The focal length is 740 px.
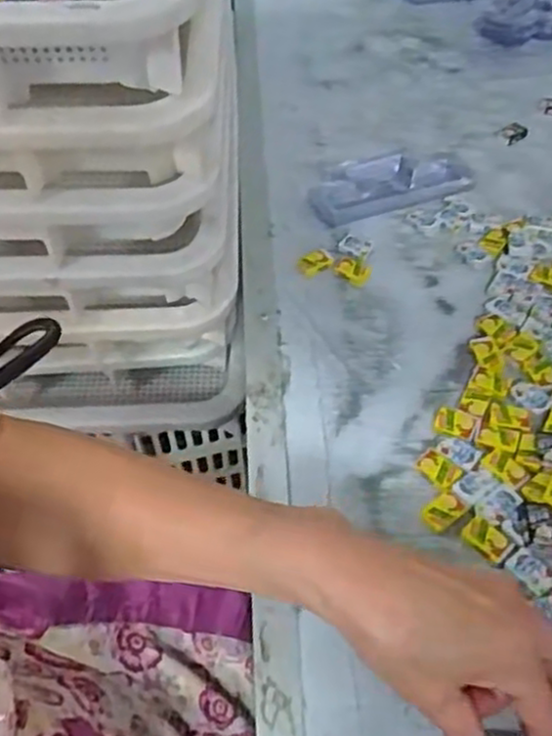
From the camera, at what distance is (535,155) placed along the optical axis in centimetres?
67.4

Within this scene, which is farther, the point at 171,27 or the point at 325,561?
the point at 171,27

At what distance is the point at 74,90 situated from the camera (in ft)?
1.337

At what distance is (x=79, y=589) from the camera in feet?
1.600

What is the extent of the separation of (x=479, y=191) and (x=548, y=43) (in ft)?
0.894

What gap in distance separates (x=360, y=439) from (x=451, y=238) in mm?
211

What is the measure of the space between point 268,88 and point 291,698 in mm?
599

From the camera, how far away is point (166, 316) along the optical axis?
55.7cm

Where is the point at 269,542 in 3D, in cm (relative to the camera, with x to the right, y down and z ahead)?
(-0.3, 7.9, 34.0)

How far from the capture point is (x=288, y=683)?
399mm

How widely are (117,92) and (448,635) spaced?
0.329m

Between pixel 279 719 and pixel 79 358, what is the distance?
0.348 metres

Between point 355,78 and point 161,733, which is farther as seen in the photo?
point 355,78

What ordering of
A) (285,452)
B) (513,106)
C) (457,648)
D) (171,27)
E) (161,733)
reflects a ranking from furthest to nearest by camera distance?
(513,106)
(285,452)
(161,733)
(171,27)
(457,648)

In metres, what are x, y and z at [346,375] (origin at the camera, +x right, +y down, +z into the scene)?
(0.049, 0.005, 0.522)

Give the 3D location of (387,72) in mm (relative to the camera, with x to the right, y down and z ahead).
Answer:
(120, -319, 778)

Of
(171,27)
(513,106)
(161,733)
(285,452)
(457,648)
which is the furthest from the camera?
(513,106)

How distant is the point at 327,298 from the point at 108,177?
7.50 inches

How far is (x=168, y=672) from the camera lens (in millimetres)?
480

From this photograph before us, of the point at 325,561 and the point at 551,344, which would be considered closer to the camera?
the point at 325,561

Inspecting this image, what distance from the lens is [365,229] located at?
1.994 ft

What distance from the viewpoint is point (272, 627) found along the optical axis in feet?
1.363

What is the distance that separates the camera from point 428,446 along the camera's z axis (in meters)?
0.481
